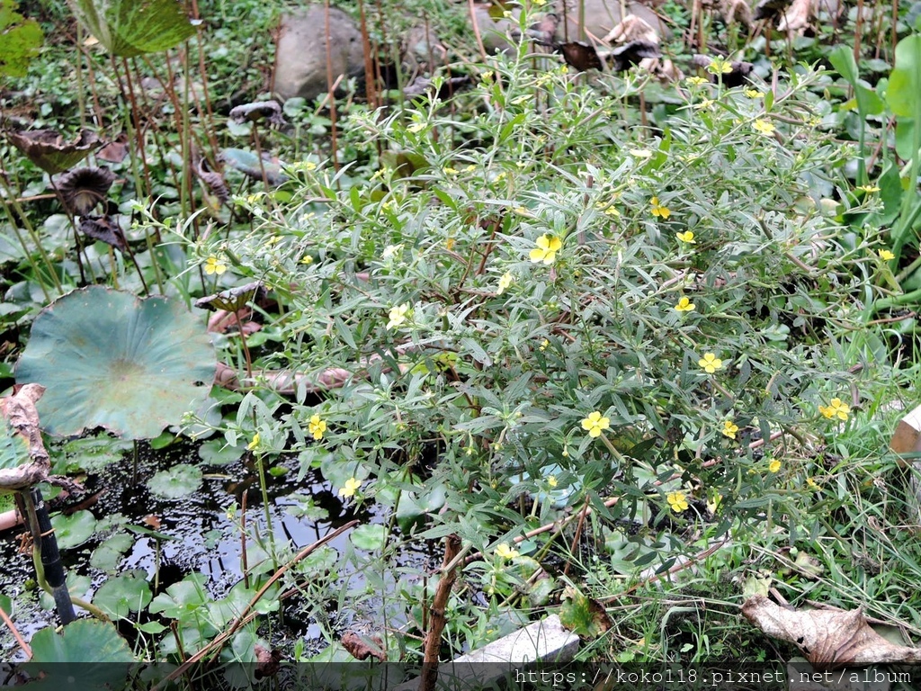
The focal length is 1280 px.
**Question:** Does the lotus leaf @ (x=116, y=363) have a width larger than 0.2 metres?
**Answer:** yes

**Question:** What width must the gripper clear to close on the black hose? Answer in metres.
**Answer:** 0.02 metres

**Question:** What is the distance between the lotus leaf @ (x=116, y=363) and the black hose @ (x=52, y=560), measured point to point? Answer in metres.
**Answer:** 0.46 metres

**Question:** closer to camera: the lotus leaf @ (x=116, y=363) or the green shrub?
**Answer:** the green shrub

